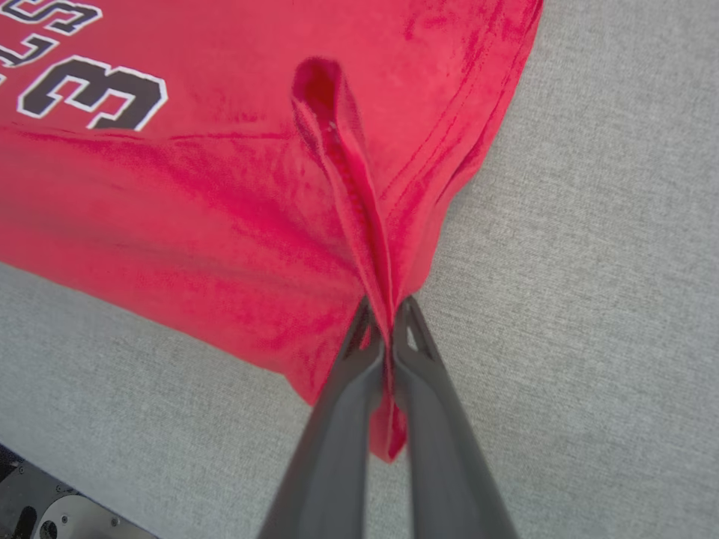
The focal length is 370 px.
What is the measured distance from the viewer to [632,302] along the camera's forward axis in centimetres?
15.0

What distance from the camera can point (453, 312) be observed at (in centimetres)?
16.1

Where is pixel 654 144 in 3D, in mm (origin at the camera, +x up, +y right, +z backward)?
(56, 134, -158)

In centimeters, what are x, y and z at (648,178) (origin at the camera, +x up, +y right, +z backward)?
(4.0, 12.8, -15.6)

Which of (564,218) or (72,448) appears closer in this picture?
(564,218)

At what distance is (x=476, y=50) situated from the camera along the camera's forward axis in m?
0.170

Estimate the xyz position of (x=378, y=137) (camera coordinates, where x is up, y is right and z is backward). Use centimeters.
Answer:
(5.9, 0.8, -16.4)

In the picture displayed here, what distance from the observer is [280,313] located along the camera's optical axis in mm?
163

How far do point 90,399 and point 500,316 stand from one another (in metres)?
0.209

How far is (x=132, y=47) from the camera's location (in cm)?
19.2

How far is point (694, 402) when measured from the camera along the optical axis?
0.142 metres

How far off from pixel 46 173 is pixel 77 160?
0.020 meters

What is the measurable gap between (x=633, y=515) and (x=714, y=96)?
0.191 meters

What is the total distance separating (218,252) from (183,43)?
0.114m

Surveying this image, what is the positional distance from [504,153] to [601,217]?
0.166 feet

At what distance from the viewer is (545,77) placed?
169mm

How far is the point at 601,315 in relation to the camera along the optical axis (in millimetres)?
151

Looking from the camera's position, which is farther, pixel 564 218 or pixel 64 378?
pixel 64 378

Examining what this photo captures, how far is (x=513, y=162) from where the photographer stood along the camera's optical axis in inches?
6.49

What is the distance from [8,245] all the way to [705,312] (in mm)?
338

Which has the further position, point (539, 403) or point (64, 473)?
point (64, 473)
